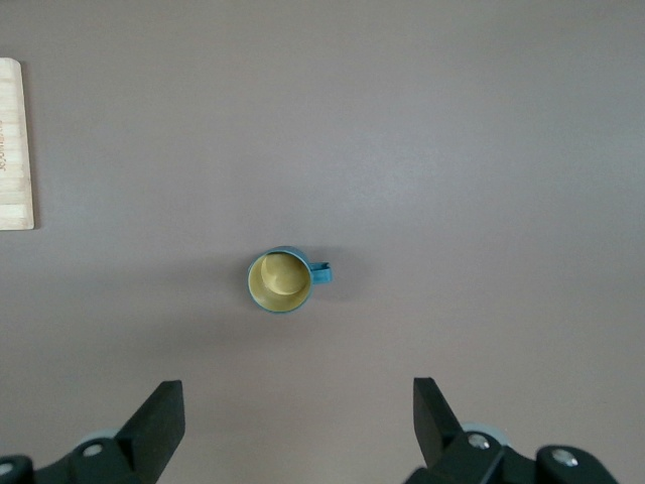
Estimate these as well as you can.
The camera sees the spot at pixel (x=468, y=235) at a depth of 576 mm.
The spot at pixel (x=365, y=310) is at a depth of 583 mm.
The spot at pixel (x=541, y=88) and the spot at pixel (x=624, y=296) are 338 mm apart.
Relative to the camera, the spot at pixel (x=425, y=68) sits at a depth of 557 mm.
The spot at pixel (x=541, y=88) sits 561 mm from the camera.
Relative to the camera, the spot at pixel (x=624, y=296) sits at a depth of 586 mm.
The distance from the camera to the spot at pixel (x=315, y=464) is 601 mm.
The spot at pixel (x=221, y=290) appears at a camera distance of 578 mm.
